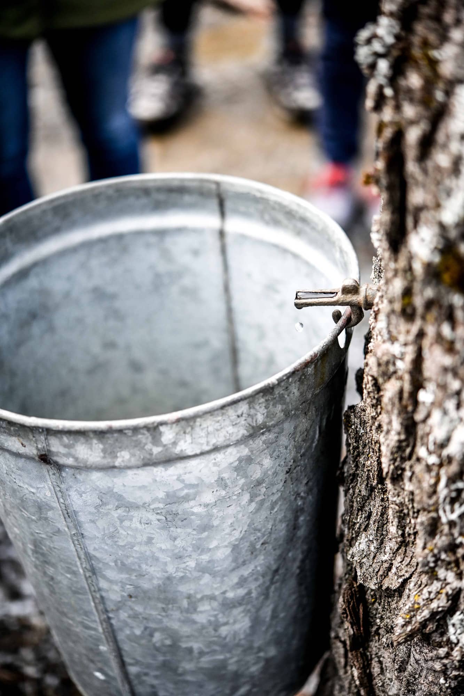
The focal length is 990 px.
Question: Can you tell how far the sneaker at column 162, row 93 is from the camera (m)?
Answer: 2.36 meters

